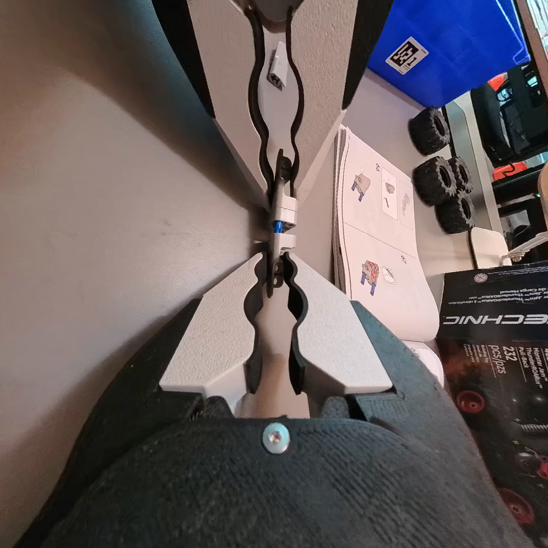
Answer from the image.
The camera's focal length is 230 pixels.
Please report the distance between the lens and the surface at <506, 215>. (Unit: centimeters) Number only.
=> 146.9
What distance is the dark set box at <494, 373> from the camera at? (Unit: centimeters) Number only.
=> 21.6
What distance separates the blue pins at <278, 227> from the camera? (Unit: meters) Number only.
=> 0.139
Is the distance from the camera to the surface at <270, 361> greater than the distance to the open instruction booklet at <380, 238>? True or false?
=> False.
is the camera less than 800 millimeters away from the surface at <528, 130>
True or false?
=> False.
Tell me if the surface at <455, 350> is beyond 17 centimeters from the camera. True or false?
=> True.
